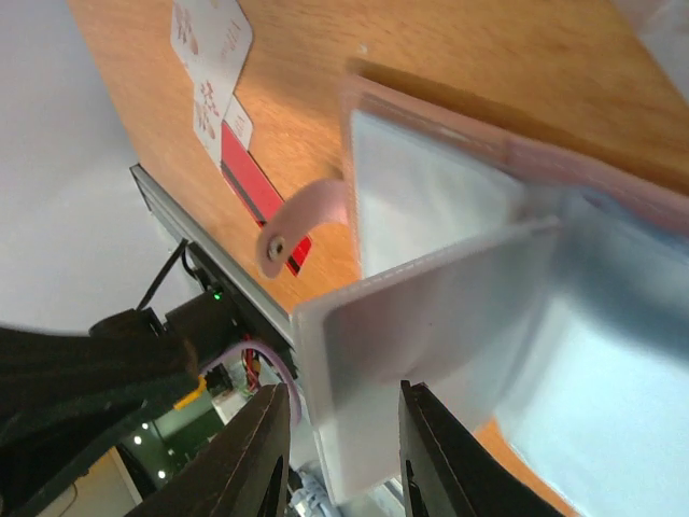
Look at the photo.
Suppose the photo fades out column by column, beginning on the left. Is the card holder near column 506, row 245 gone before the middle of the picture? no
If the card holder near column 506, row 245 were slid straight up to the top edge of the photo, would it still be in the left half? no
